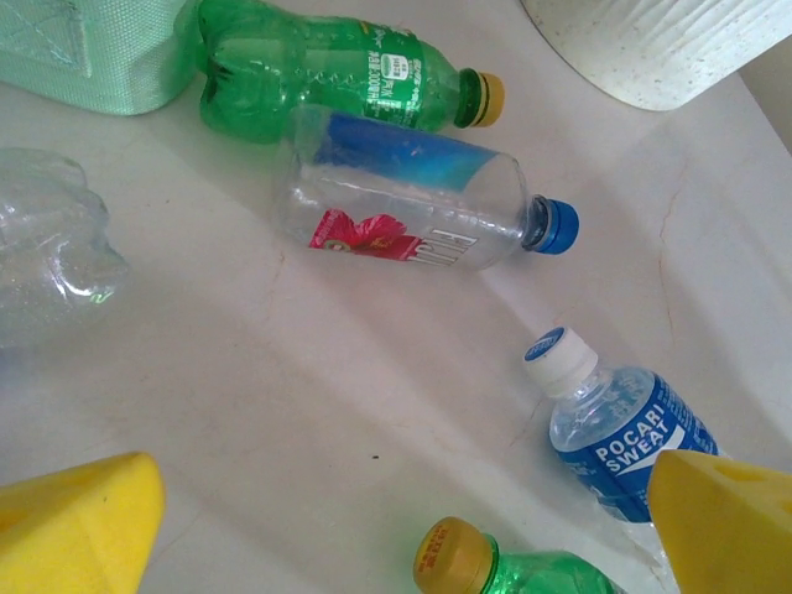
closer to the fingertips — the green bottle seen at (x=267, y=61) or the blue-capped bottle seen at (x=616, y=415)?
blue-capped bottle

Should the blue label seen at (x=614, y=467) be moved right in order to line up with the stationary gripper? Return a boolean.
false

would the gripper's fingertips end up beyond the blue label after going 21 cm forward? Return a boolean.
true

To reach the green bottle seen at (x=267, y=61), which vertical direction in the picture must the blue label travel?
up

